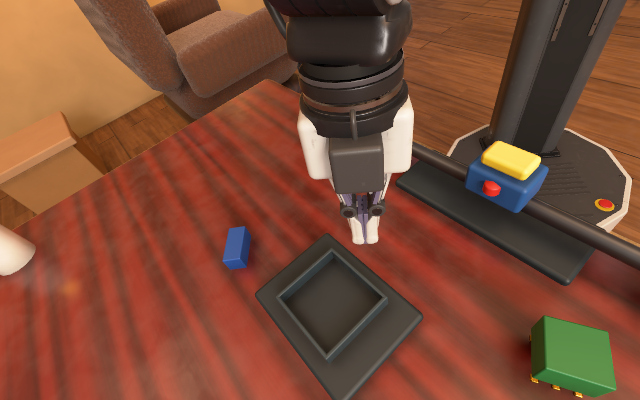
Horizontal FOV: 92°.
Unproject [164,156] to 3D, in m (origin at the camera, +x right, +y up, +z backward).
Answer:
(-0.357, 0.100, -0.709)

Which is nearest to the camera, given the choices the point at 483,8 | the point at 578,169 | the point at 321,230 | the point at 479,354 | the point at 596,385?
the point at 596,385

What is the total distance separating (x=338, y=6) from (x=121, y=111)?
3005mm

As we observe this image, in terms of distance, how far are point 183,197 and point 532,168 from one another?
1.865 feet

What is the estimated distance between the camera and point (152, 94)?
8.693 feet

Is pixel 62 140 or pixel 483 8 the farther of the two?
pixel 483 8

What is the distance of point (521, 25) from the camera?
0.835m

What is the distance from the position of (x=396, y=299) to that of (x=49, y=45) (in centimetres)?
283.7

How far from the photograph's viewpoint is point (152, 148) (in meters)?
0.741

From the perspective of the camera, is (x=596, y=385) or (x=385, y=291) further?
(x=385, y=291)

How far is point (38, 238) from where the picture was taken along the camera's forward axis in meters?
0.613

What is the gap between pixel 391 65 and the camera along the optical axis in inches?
6.89

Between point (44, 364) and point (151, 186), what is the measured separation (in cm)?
33.7

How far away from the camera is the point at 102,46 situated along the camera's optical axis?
7.478 feet

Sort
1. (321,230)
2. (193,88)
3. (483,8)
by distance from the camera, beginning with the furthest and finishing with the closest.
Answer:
(483,8) > (193,88) > (321,230)

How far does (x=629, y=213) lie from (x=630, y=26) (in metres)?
1.581

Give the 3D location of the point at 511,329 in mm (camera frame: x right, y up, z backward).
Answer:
(215, -145, -347)

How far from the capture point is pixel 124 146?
7.436 ft

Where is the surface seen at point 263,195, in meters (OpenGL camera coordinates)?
(-0.103, 0.008, -0.563)

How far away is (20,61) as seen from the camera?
6.721 feet

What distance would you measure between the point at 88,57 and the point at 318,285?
275.6 cm

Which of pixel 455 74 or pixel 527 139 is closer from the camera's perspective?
pixel 527 139

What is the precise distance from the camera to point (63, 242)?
1.939 feet
